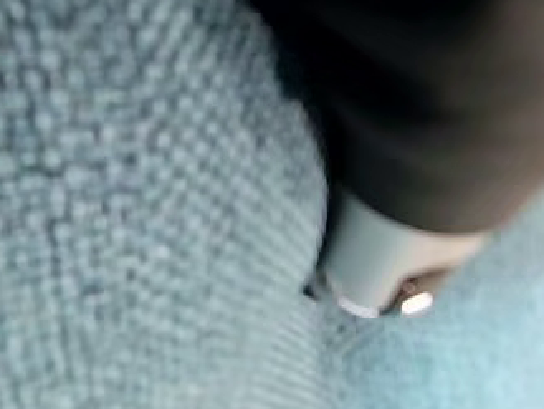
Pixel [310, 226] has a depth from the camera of 3.4 in.
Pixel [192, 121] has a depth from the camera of 2.6 in.
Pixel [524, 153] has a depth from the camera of 2.7 in.
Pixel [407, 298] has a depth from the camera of 3.7 in.
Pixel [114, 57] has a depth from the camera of 2.3 in.
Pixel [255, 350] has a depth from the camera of 3.5 in.
